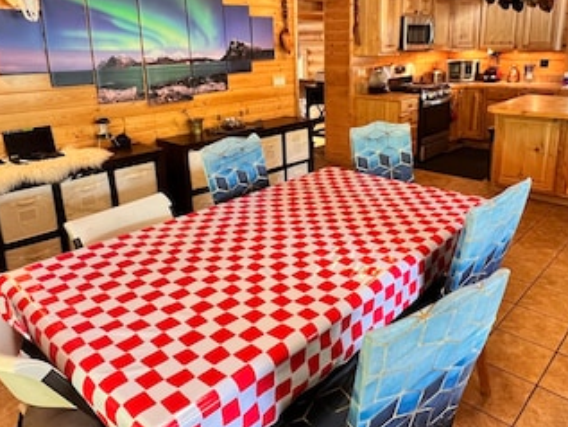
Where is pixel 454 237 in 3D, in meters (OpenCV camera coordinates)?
(0.72, 0.09, 1.87)

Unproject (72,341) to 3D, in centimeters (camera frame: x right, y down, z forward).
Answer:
(-57, 33, 136)

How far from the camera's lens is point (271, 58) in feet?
15.1

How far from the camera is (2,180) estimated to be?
2.81 m

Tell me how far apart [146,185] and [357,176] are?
174 cm

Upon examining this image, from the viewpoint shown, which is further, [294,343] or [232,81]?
[232,81]

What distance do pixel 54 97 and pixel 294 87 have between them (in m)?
2.41

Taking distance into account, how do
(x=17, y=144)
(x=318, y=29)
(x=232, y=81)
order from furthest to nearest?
(x=318, y=29) > (x=232, y=81) > (x=17, y=144)

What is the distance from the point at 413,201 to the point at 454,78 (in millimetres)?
5266

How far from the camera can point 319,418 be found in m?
1.41

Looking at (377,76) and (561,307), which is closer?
(561,307)

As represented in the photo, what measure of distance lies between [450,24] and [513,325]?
5.34m

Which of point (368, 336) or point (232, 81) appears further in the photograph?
point (232, 81)

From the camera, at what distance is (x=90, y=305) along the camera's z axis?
1.51 m

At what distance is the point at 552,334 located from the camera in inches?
97.5

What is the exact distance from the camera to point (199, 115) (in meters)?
4.18

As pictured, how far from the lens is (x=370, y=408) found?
110 centimetres

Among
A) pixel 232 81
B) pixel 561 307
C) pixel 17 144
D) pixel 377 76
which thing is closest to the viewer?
pixel 561 307

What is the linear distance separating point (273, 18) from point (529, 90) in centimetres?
383

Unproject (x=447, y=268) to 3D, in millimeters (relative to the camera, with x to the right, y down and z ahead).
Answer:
(698, 216, 1926)

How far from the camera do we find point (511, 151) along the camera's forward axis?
425 cm

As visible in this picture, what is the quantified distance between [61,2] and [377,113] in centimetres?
362

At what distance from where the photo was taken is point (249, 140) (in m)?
2.72
